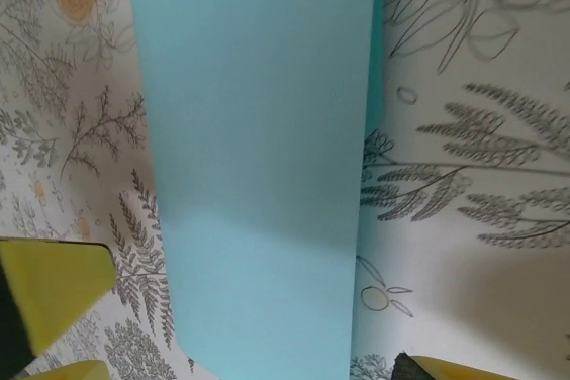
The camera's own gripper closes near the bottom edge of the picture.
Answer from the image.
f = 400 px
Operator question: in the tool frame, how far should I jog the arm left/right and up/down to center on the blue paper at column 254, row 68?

Right 0.1 centimetres, up 6.4 centimetres

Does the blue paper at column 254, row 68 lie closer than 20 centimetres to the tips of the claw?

Yes

